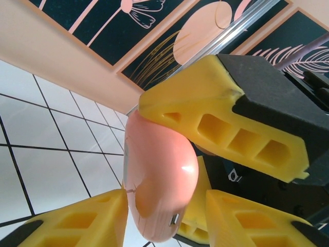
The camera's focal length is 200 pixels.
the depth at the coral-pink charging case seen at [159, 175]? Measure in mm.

About 71 millimeters.

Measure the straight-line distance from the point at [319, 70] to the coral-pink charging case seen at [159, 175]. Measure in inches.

About 31 inches.

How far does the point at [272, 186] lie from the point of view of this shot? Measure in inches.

About 4 inches.

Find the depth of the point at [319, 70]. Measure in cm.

About 66 centimeters.

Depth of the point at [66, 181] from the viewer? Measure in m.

About 0.30 meters.

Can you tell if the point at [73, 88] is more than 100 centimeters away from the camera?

No.

